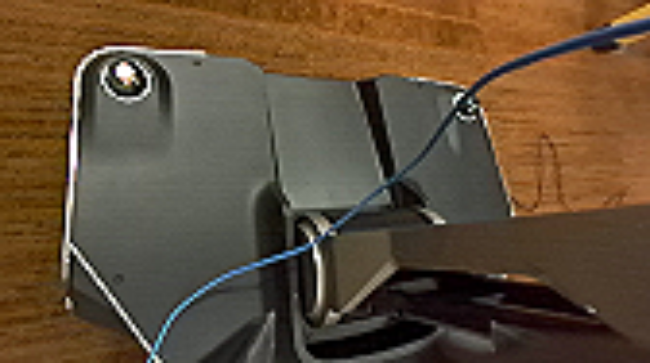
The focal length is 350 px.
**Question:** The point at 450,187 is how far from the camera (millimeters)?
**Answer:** 603 millimeters.

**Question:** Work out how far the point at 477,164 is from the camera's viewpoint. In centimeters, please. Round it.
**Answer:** 65 centimeters.

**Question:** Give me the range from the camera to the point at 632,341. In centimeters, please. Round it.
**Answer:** 15 centimeters.

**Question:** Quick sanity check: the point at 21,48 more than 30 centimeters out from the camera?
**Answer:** Yes.

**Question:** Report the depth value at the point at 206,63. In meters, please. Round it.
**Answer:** 0.46 meters.

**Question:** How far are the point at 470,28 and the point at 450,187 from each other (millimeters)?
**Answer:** 702 millimeters.

